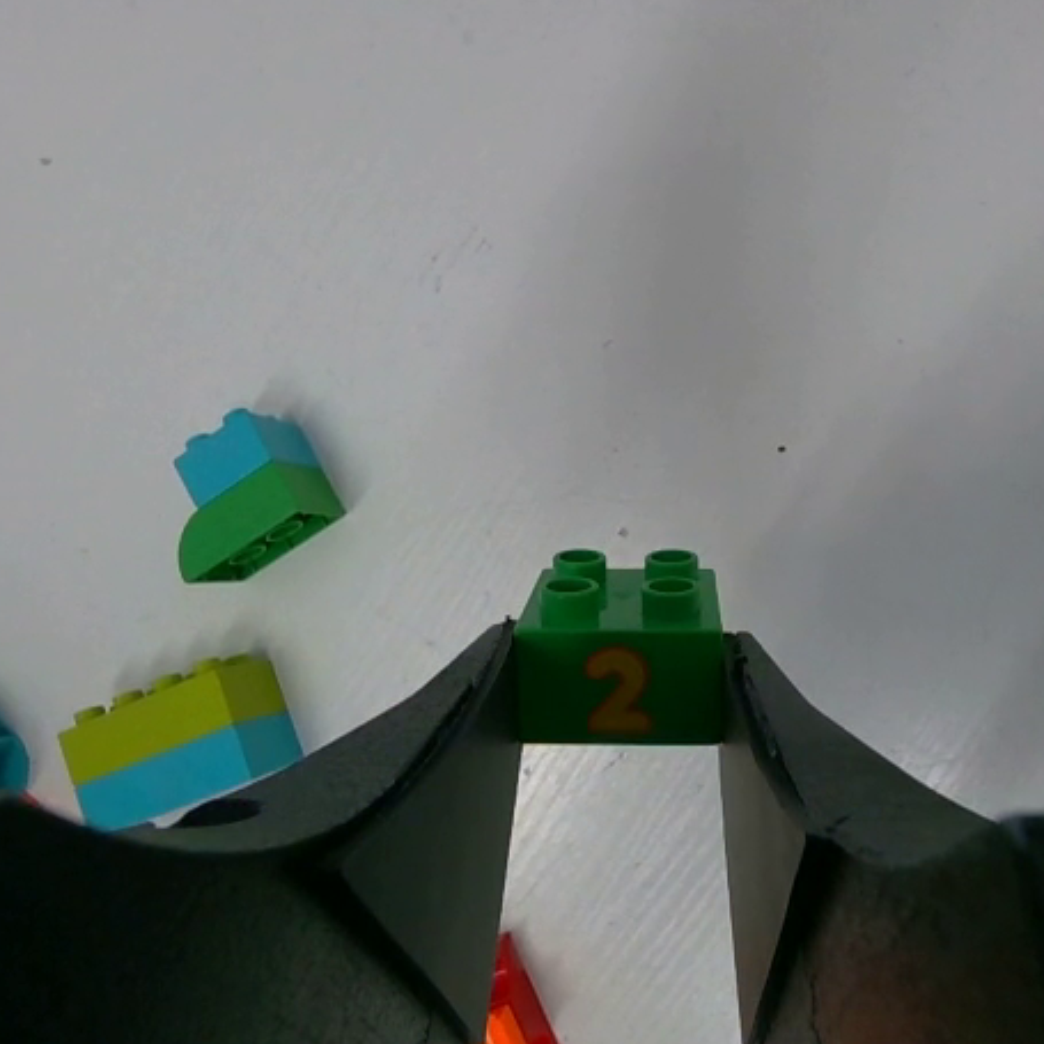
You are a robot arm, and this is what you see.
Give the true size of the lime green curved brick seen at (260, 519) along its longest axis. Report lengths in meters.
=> 0.055
